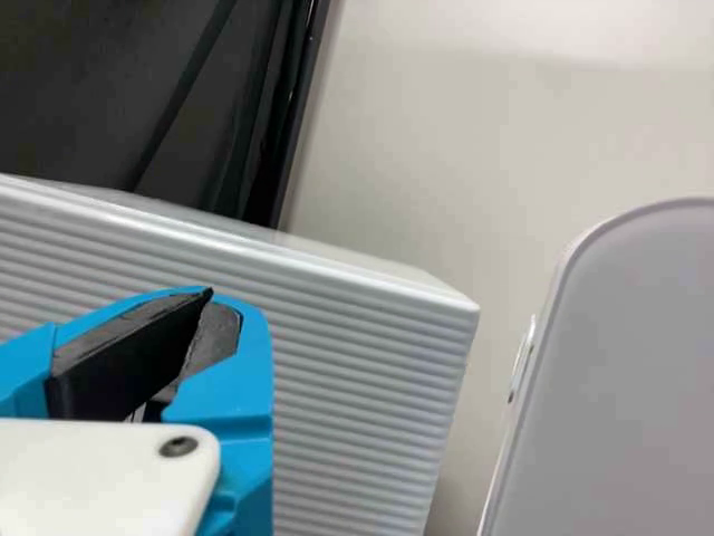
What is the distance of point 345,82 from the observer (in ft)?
2.291

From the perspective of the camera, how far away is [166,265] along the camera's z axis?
291 millimetres

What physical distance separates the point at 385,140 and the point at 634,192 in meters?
0.304

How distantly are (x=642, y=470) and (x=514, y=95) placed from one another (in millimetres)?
512

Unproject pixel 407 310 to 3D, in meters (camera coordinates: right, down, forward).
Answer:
(0.030, 0.026, 0.299)

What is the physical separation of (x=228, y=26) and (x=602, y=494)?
586 millimetres

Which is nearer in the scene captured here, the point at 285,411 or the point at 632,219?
the point at 632,219

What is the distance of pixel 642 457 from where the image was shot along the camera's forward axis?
0.191 m

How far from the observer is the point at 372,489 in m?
0.325

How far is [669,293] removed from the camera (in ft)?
0.616

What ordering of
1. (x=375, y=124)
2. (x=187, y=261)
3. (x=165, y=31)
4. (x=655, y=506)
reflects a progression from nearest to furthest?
(x=655, y=506) < (x=187, y=261) < (x=165, y=31) < (x=375, y=124)

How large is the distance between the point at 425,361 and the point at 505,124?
1.330 ft

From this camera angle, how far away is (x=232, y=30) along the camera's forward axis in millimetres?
589

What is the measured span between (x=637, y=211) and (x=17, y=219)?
1.025 ft

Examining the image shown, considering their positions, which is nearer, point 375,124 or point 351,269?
point 351,269

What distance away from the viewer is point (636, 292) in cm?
19.2

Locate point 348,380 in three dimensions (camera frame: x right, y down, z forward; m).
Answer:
(-0.005, 0.069, 0.307)

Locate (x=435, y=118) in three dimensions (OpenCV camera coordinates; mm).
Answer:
(101, -190, 646)

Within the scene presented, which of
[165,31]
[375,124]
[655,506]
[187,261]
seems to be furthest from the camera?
[375,124]

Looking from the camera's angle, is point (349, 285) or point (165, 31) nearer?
point (349, 285)

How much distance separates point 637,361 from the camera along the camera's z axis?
0.629ft

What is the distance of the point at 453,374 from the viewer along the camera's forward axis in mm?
312

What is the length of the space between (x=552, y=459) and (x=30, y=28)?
0.512 m
